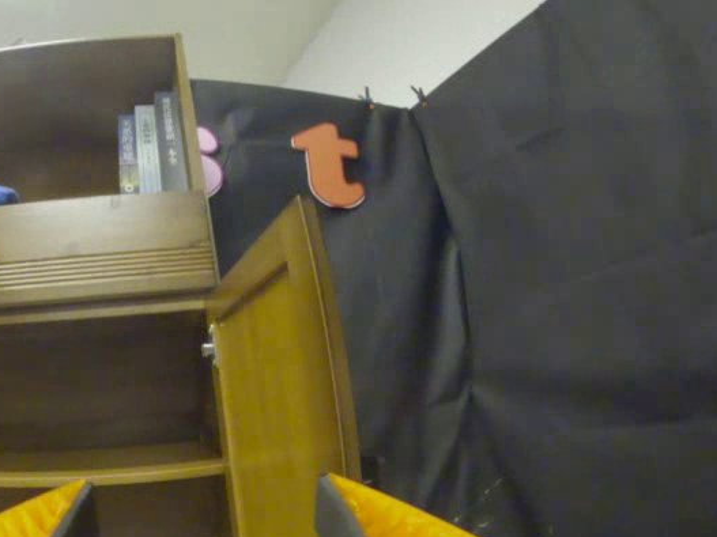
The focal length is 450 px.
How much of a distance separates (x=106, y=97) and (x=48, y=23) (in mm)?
1689

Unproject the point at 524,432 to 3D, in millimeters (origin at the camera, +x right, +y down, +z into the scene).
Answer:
(429, 414, 934)

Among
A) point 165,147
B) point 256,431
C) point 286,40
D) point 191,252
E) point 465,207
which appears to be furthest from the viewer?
point 286,40

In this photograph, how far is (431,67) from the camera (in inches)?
58.71

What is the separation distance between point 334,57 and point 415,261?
1629mm

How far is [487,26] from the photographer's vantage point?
124.6 centimetres

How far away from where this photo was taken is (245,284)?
1.102ft

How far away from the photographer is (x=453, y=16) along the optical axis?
4.536ft

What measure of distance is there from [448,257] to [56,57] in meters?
1.07

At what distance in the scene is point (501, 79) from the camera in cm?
112.6

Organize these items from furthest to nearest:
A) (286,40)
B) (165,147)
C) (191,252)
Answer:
1. (286,40)
2. (165,147)
3. (191,252)

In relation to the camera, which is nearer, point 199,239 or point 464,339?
point 199,239

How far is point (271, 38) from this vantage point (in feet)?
7.70

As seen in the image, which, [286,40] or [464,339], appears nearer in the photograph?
[464,339]

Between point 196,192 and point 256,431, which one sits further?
point 196,192

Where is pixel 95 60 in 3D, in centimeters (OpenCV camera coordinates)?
(-45.9, -48.3, 64.8)

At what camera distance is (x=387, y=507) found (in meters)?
0.13

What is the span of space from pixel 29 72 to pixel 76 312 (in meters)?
0.62

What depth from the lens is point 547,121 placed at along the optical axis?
1.00m

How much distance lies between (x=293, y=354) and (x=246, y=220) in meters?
0.79

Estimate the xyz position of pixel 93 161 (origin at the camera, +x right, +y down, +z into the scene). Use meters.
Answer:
(-0.586, -0.301, 0.841)

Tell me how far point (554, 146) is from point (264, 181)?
75.0 centimetres

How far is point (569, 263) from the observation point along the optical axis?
929 mm
